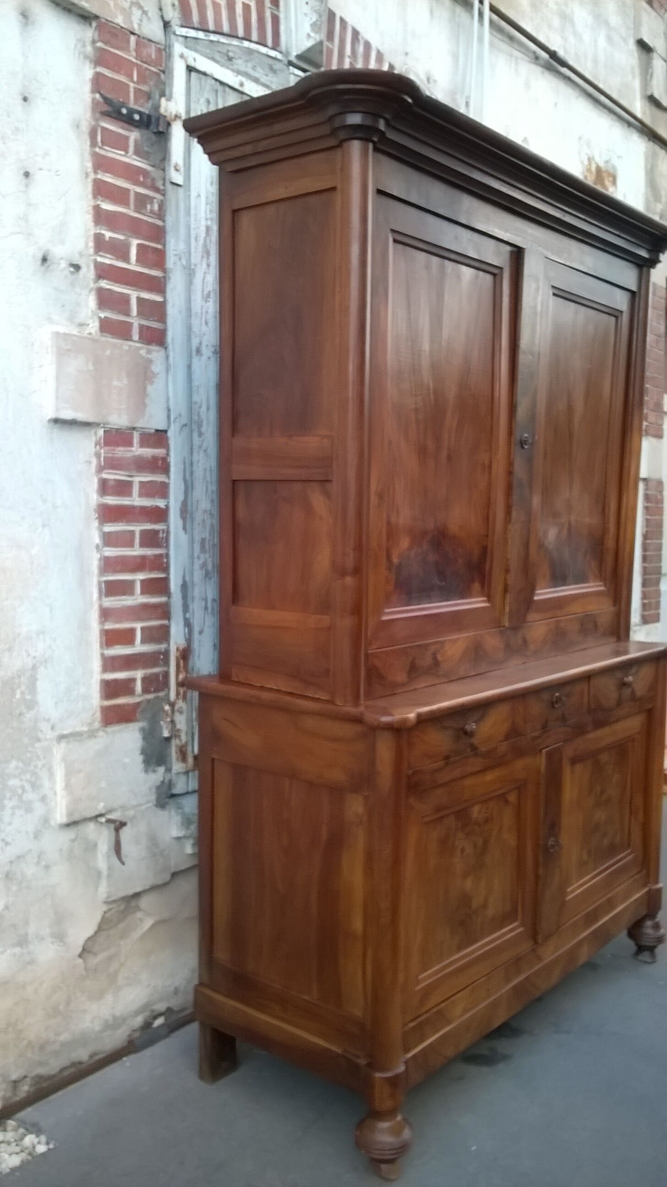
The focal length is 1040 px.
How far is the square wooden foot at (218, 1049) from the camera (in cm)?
267.4
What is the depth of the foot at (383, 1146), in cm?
227.5
